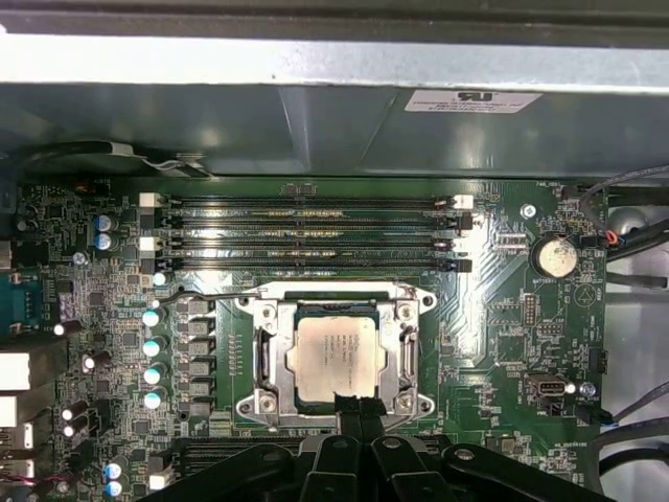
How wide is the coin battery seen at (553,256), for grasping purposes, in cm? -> approx. 2.4 cm
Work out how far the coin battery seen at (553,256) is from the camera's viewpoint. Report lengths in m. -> approx. 0.212 m
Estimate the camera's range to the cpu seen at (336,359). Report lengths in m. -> approx. 0.208 m
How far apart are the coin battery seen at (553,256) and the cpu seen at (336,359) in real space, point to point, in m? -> approx. 0.123 m
